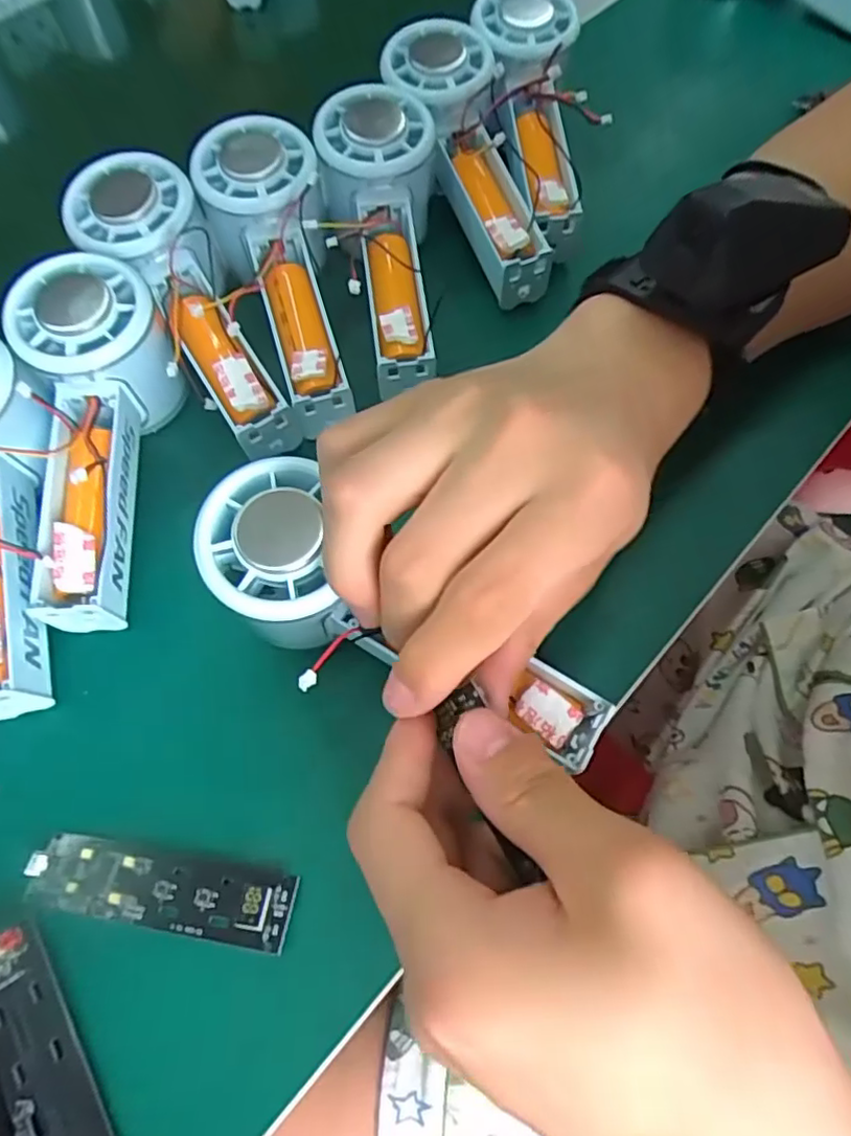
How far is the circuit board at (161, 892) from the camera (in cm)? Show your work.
Opposite edges: (27, 862), (292, 915)
Physical size ≈ 9.0 cm
Size in pixels = sqrt((292 - 27)^2 + (915 - 862)^2) = 270 px
Focal length ≈ 640 px
Distance = focal length * physical size / size in pixels = 640 * 9.0 / 270 = 21.3 cm
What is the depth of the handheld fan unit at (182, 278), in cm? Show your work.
Opposite edges: (83, 168), (303, 438)
Physical size ≈ 16.0 cm
Size in pixels = sqrt((303 - 83)^2 + (438 - 168)^2) = 348 px
Distance = focal length * physical size / size in pixels = 640 * 16.0 / 348 = 29.4 cm
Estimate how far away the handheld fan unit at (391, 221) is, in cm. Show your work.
Opposite edges: (360, 84), (424, 381)
Physical size ≈ 14.3 cm
Size in pixels = sqrt((424 - 360)^2 + (381 - 84)^2) = 304 px
Distance = focal length * physical size / size in pixels = 640 * 14.3 / 304 = 30.1 cm
